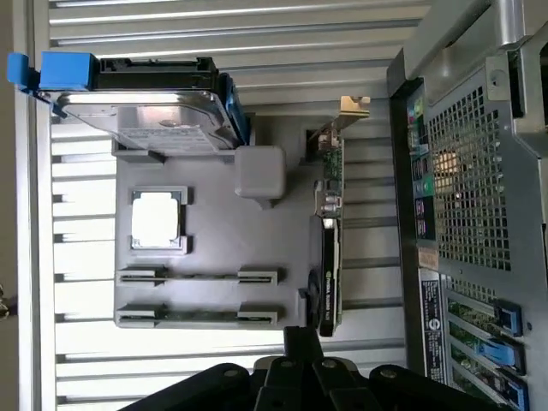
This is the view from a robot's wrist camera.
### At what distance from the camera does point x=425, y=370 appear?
12.1 inches

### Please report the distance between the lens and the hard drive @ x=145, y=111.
7.8 inches

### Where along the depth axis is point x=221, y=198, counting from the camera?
12.8 inches

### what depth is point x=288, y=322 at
12.6 inches

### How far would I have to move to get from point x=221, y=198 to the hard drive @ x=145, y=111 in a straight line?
5.4 inches

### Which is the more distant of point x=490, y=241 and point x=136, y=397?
point x=136, y=397

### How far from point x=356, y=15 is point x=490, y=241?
10.3 inches

